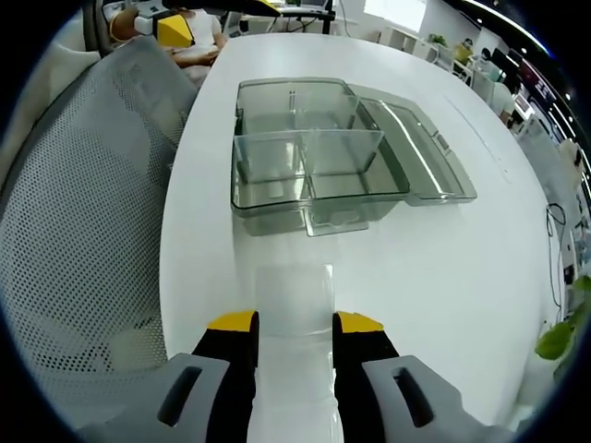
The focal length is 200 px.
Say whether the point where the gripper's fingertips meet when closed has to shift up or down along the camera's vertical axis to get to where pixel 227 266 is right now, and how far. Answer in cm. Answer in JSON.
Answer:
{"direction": "up", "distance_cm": 3.2}

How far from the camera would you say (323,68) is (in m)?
0.283

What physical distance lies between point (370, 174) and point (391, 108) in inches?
4.67

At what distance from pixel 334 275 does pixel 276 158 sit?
9.8 cm

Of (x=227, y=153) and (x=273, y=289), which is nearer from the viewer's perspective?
(x=273, y=289)

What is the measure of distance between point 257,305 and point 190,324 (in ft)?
0.179

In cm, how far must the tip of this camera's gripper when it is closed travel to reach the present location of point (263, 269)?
4.2

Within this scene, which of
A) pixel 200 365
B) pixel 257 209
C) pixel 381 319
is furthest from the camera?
pixel 381 319

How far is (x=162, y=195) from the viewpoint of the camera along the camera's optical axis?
22.0 cm

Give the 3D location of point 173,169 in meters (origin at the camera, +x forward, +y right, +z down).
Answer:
(0.171, -0.131, -0.060)

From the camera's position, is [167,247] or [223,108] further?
[223,108]

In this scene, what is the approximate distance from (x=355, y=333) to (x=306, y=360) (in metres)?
0.057

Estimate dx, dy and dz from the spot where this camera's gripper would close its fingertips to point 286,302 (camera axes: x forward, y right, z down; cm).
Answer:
(0.2, -1.1, -0.9)

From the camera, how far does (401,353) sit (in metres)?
0.113

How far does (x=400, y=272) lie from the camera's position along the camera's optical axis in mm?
140

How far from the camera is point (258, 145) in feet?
0.414

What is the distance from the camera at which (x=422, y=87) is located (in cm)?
31.2

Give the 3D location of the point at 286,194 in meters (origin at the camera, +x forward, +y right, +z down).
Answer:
(0.161, -0.008, -0.026)

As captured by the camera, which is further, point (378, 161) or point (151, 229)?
point (151, 229)

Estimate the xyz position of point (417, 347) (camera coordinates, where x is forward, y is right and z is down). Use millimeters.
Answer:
(114, 99, 100)

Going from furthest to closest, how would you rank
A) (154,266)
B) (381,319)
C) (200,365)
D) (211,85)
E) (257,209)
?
1. (211,85)
2. (154,266)
3. (381,319)
4. (257,209)
5. (200,365)

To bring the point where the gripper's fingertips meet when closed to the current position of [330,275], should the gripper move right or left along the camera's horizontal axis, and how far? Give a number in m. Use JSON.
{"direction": "right", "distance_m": 0.021}

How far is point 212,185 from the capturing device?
0.535 ft

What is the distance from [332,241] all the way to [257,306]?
0.074 meters

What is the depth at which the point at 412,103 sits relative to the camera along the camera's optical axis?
0.199 m

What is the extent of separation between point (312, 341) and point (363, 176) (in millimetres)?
147

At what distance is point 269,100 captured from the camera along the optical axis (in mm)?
187
